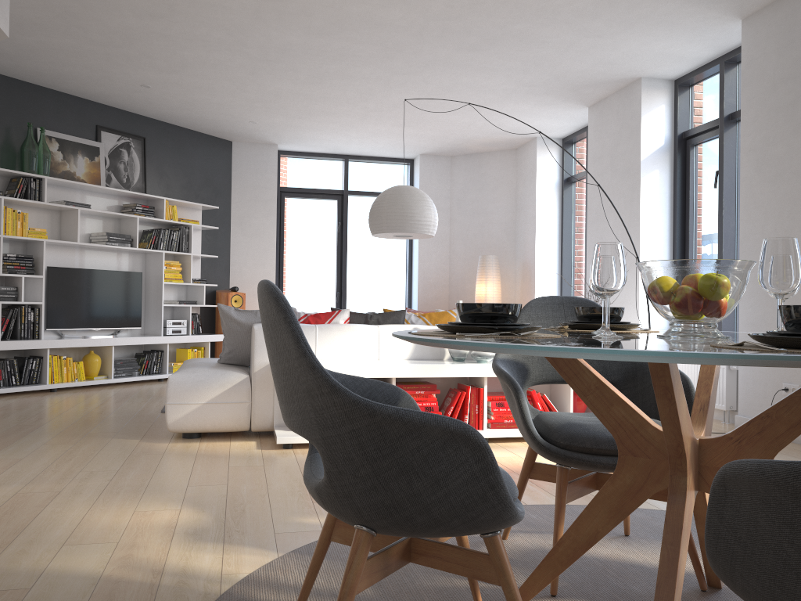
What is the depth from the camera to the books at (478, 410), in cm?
446.7
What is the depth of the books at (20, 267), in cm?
650.8
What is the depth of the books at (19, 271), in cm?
650.4
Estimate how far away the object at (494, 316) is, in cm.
168.8
